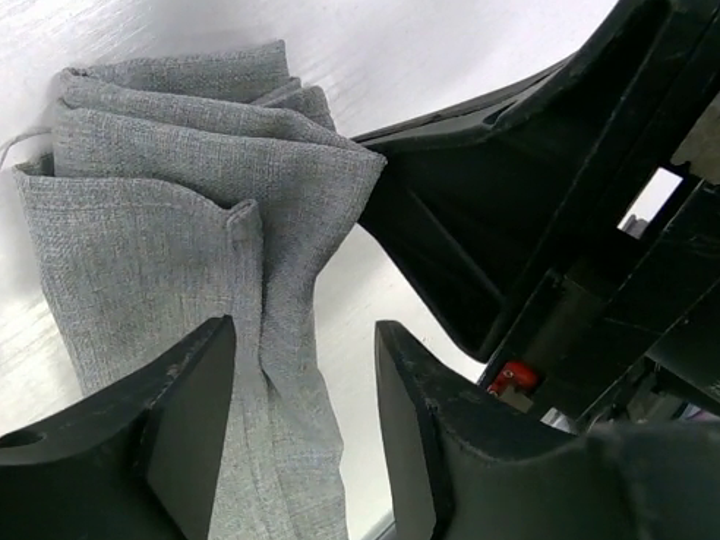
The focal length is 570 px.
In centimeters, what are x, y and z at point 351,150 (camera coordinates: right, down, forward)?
(-0.2, -3.2, 15.4)

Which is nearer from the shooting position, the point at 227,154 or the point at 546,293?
the point at 546,293

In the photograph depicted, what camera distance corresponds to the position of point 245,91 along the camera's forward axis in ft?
0.61

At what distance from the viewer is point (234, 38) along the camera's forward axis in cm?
18.7

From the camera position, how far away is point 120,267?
6.39 inches

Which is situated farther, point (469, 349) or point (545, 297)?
point (469, 349)

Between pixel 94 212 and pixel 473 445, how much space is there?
124mm

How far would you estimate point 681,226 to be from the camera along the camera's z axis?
8.6 centimetres

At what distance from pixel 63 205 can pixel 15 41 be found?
4.9 cm

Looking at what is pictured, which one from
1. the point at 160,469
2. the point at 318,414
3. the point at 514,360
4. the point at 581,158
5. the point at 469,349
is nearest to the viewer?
the point at 160,469

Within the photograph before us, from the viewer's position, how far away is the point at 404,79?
0.757 ft

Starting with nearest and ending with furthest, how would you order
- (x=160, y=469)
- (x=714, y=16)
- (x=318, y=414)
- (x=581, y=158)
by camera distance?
(x=160, y=469) < (x=714, y=16) < (x=581, y=158) < (x=318, y=414)

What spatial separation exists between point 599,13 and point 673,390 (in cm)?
22.1

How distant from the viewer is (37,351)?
0.589 ft

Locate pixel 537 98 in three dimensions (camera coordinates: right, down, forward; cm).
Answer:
(3.2, -3.1, 10.6)

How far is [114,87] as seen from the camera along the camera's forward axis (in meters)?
0.16

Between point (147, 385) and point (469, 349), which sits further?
point (469, 349)

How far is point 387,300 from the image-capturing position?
261 mm

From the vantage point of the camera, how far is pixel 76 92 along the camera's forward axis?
155 millimetres

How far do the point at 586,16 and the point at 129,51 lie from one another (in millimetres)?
219

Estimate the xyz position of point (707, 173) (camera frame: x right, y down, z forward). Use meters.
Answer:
(0.046, -0.013, 0.077)

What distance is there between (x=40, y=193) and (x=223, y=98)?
0.07m

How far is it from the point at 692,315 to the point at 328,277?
0.15 metres
